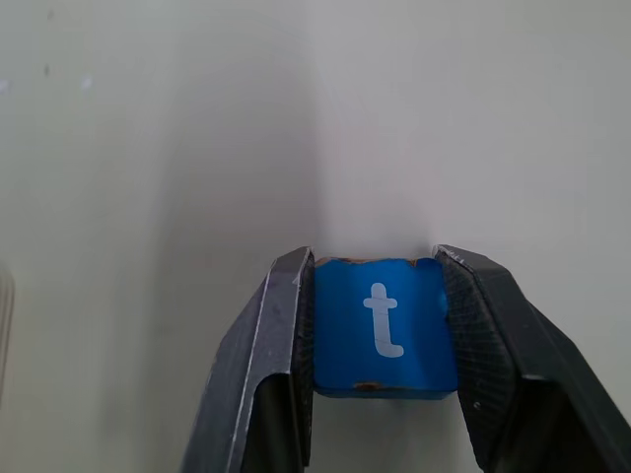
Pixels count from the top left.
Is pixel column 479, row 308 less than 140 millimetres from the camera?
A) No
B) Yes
B
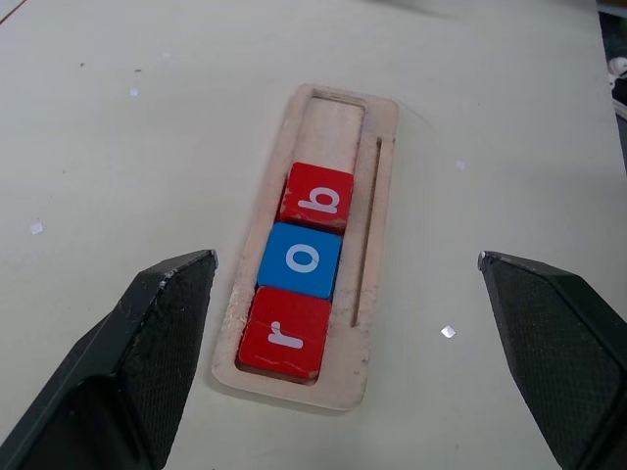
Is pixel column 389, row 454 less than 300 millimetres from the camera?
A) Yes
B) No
A
